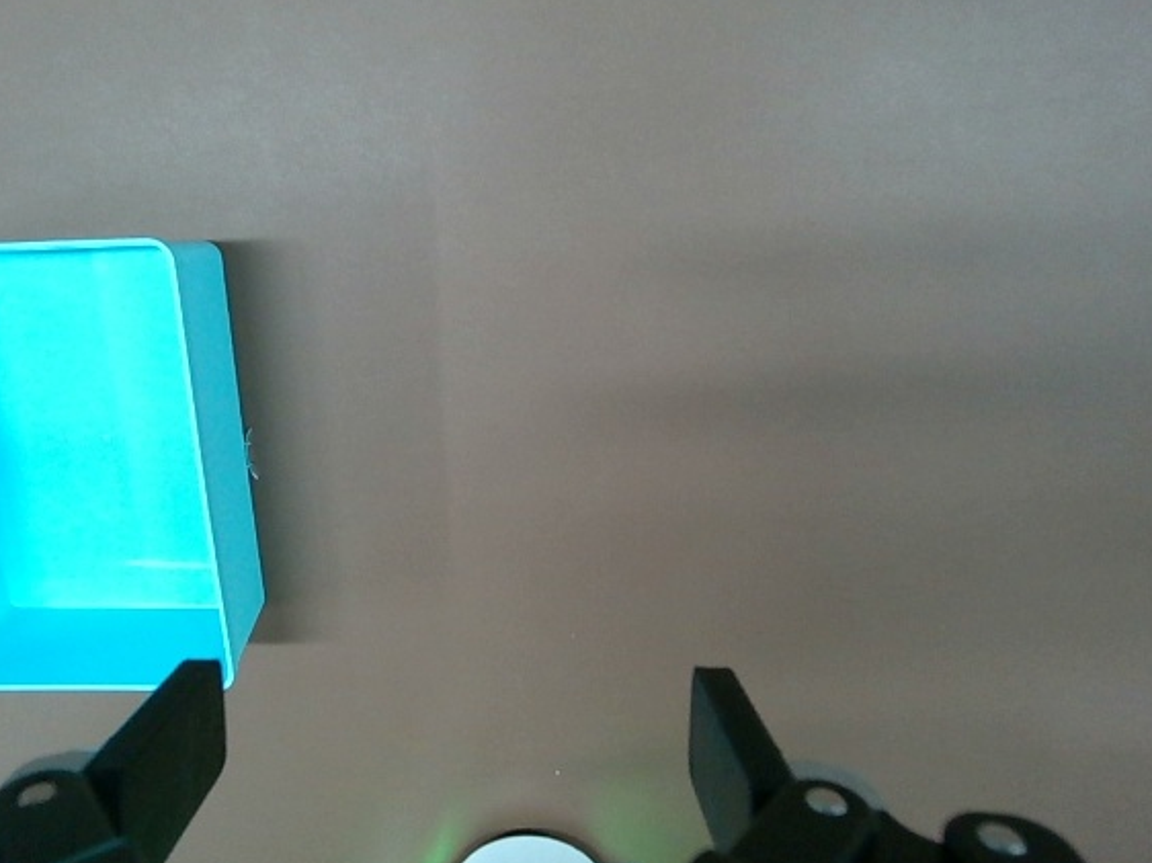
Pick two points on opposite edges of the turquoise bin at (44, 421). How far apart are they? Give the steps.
Real span ≈ 33.1 cm
Edges: (46, 243), (60, 689)
Span in the image = sqrt((60 - 46)^2 + (689 - 243)^2) = 446 px
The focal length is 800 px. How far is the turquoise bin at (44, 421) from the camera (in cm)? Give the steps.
Depth = focal length * real span / span in the image = 800 * 33.1 / 446 = 59.4 cm
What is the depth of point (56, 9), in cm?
54.1
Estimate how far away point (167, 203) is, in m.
0.575
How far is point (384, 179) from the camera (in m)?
0.565
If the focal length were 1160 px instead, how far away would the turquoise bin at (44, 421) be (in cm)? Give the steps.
Depth = focal length * real span / span in the image = 1160 * 33.1 / 446 = 86.1 cm
